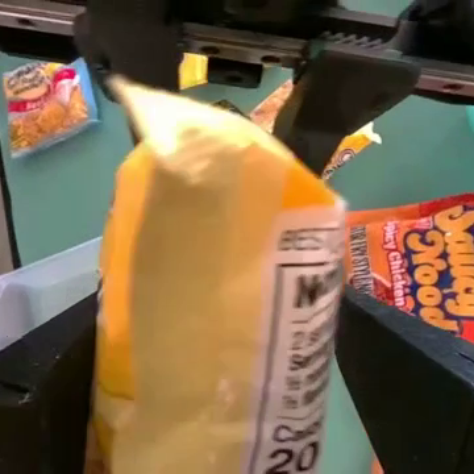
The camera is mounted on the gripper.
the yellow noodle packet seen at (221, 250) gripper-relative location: left by 0.7 cm, up by 3.2 cm, back by 3.8 cm
